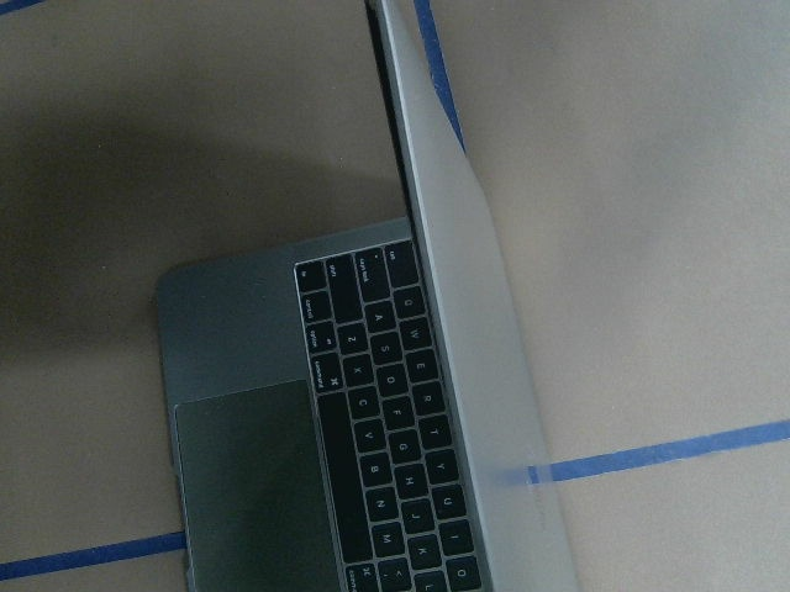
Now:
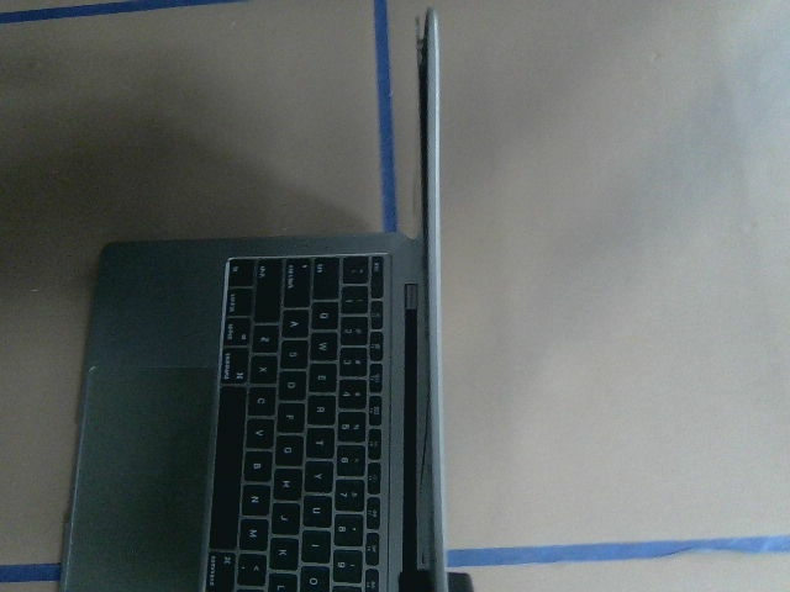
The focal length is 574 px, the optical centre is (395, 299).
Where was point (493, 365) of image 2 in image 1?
[598, 258]
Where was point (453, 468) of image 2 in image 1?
[574, 372]
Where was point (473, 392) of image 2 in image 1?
[581, 290]
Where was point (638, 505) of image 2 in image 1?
[789, 378]
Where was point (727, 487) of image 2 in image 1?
out of view
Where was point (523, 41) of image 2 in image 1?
out of view
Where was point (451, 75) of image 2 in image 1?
out of view
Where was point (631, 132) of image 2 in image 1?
out of view
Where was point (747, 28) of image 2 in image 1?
out of view
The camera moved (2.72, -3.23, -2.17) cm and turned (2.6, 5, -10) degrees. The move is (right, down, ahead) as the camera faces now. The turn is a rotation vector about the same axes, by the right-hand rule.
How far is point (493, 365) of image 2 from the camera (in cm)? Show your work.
In image 1: (598, 258)
Lens distortion: small
Corrected for the turn = (598, 258) rotated by (-2.6, -5, 10) degrees = (545, 315)
Parallax in x = 545 - 493 = 52 px
Pixels from centre = 545 - 395 = 150 px
Depth = (focal length * move right - pixels from centre * move ahead) / parallax = (574 * 2.72 - 150 * (-2.17)) / 52 = (1561.28 - (-325.5)) / 52 = 1886.78 / 52 = 36.3 cm
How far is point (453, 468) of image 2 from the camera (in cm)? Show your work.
In image 1: (574, 372)
Lens distortion: small
Corrected for the turn = (574, 372) rotated by (-2.6, -5, 10) degrees = (505, 422)
Parallax in x = 505 - 453 = 52 px
Pixels from centre = 505 - 395 = 110 px
Depth = (focal length * move right - pixels from centre * move ahead) / parallax = (574 * 2.72 - 110 * (-2.17)) / 52 = (1561.28 - (-238.7)) / 52 = 1799.98 / 52 = 34.6 cm
